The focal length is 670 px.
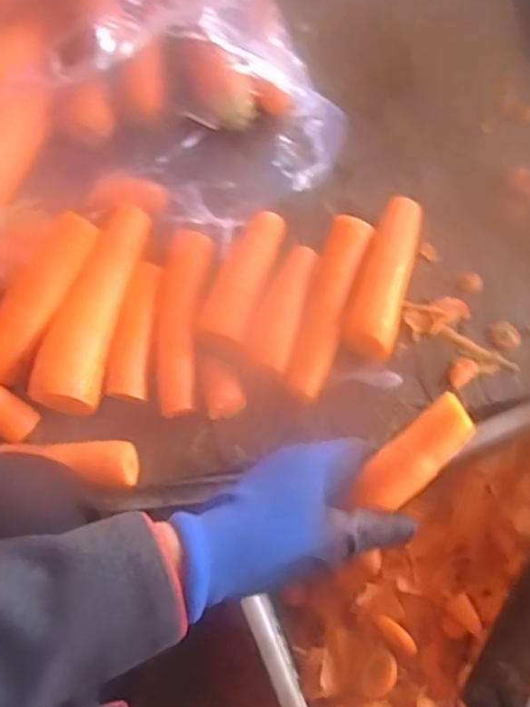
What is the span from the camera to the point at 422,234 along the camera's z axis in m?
0.64

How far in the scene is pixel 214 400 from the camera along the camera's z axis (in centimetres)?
58.0

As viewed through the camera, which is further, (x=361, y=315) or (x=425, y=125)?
(x=425, y=125)

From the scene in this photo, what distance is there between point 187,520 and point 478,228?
0.43m

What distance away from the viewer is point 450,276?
0.62 m

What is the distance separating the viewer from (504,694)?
0.41m

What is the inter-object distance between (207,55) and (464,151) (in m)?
0.25

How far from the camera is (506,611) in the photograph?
463 mm

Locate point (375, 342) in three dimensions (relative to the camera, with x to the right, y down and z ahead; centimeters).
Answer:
(9.4, -0.7, 57.8)

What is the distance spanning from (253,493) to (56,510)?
170mm

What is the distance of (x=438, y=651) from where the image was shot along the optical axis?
0.56 m

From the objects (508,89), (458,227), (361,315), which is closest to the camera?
(361,315)

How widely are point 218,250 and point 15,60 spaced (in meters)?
0.21

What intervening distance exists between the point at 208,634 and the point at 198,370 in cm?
39.1

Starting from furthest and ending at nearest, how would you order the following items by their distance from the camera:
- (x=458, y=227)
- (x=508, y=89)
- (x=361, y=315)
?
(x=508, y=89) > (x=458, y=227) > (x=361, y=315)

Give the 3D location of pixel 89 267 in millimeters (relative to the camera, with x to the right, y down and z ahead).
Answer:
(-145, -66, 618)

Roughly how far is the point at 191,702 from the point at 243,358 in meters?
0.45

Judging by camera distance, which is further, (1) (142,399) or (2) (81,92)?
(2) (81,92)

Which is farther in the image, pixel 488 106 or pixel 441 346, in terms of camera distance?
pixel 488 106

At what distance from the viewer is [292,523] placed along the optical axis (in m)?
0.35

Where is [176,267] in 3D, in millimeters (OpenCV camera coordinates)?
(-73, -68, 611)

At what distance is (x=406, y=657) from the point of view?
1.783 ft

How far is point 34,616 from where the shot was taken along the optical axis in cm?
30.7
